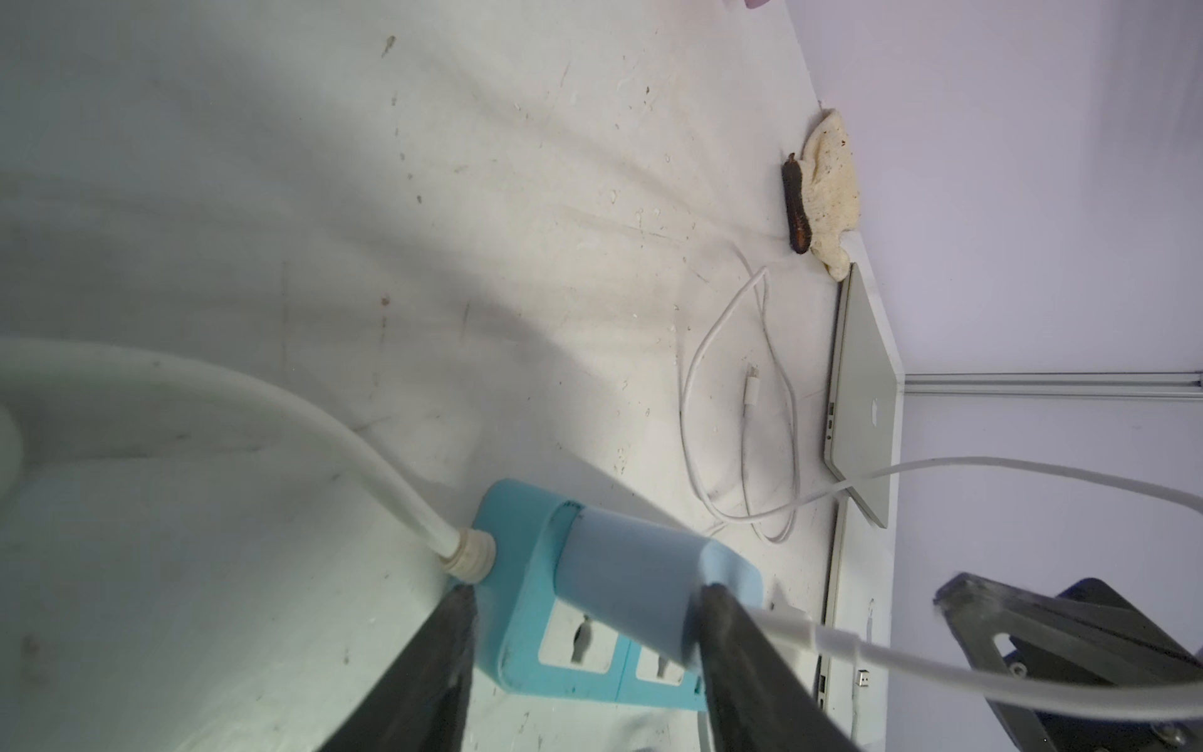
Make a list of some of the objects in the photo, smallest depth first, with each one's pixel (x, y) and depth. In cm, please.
1. blue power strip: [531, 526]; 12.2 cm
2. dark brown cylindrical object: [799, 230]; 34.4 cm
3. beige cloth: [830, 190]; 40.4 cm
4. silver laptop: [863, 388]; 49.3 cm

